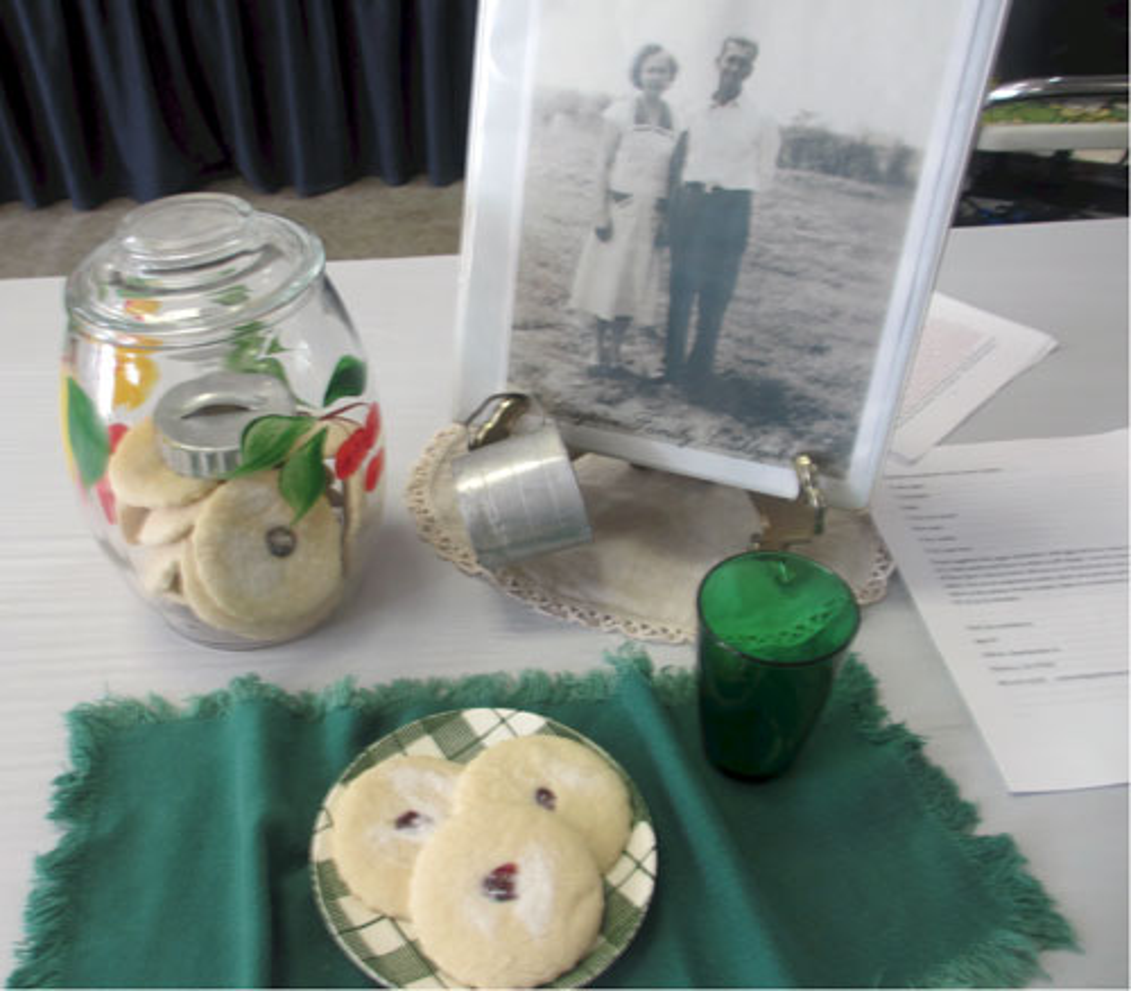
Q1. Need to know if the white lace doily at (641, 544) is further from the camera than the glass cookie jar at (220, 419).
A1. yes

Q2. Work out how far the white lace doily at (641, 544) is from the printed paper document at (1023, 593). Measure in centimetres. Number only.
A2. 20.5

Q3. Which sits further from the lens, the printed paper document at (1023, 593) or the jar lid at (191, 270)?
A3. printed paper document

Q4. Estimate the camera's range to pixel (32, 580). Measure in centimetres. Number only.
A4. 82.9

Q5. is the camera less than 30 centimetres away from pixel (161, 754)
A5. no

